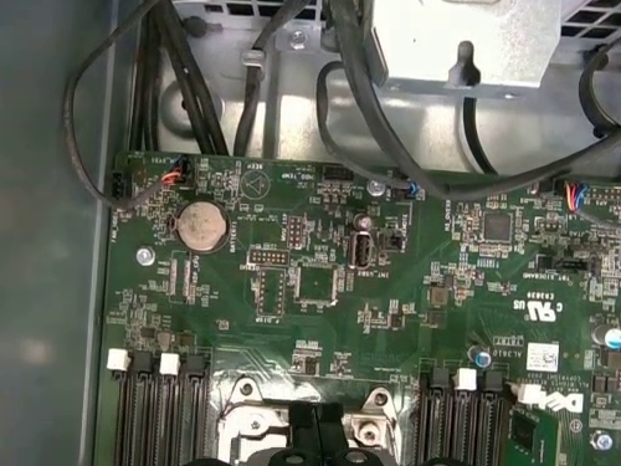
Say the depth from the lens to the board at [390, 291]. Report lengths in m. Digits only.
0.207

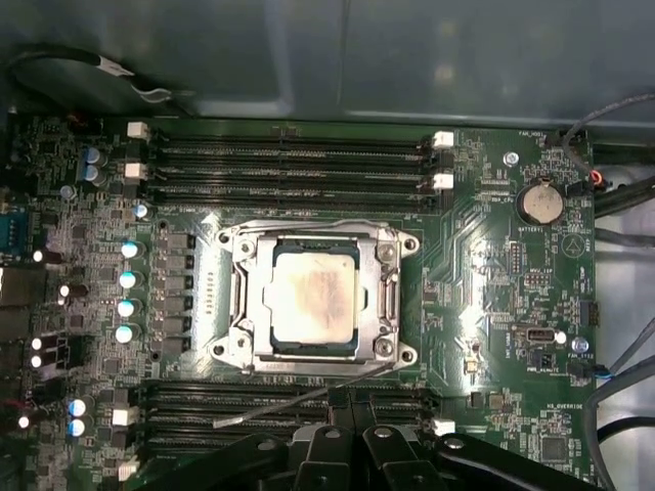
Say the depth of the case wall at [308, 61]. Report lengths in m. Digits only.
0.159

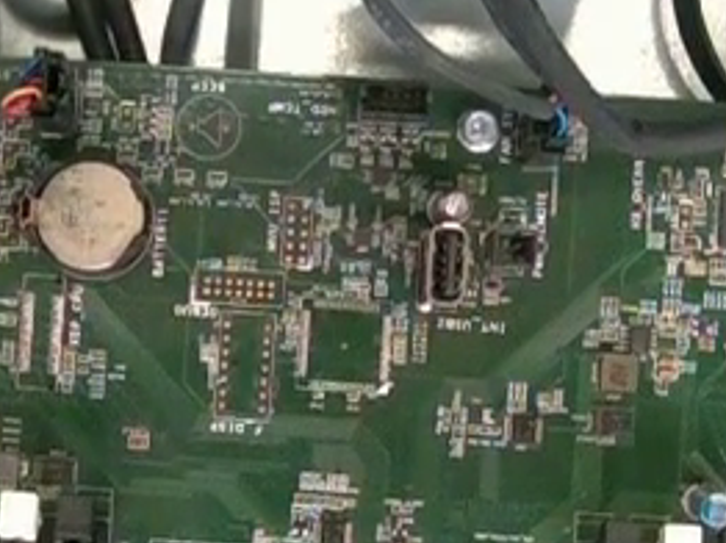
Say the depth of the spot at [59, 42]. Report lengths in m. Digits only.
0.224

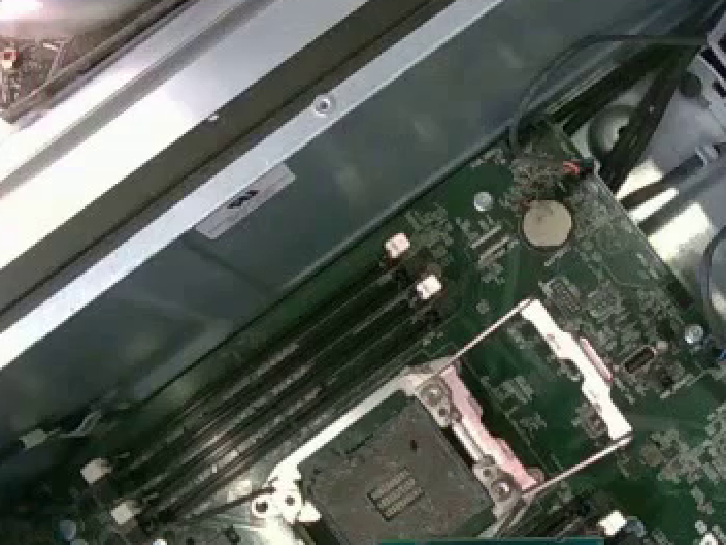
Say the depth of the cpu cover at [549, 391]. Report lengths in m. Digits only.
0.322

